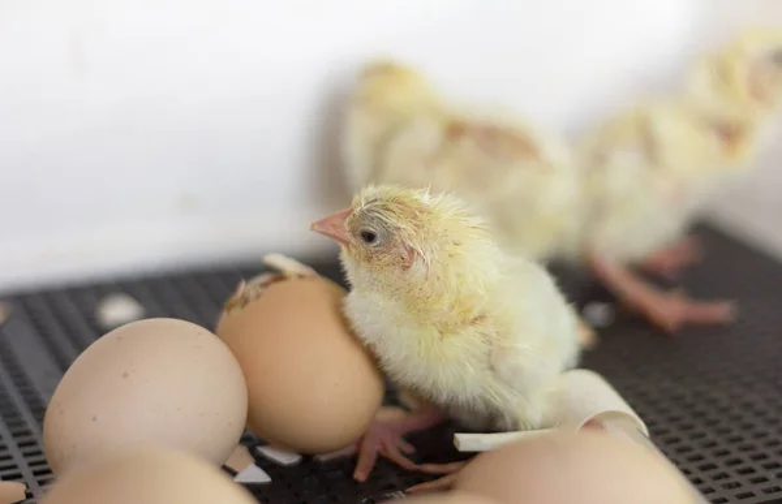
(1) How far does the egg near (147, 395) sit from the yellow chick near (450, 315)?
Solution: ~7.4 cm
(2) How far away from the viewer does the yellow chick near (450, 315) sit?
Solution: ~35.7 cm
